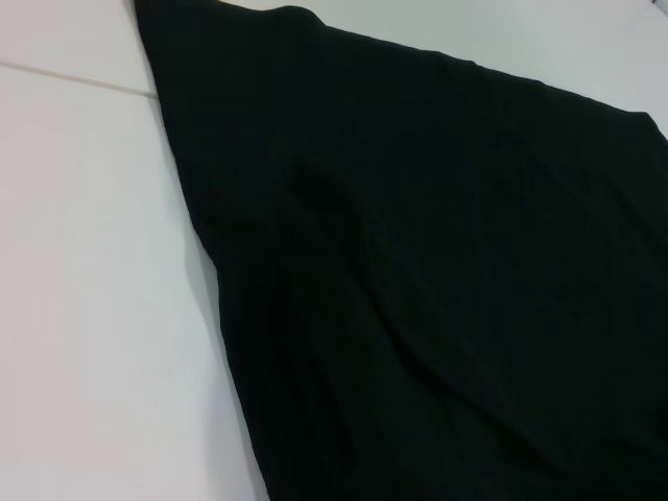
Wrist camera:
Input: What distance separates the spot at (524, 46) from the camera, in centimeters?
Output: 64.3 centimeters
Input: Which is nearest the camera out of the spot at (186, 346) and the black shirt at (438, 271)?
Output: The spot at (186, 346)
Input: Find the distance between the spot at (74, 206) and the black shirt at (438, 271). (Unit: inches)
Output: 7.2 inches
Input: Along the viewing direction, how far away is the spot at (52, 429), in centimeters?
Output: 20.0 centimeters
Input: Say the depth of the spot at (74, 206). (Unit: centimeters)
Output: 26.2 centimeters
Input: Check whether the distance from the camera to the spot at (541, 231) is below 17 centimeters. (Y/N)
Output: N
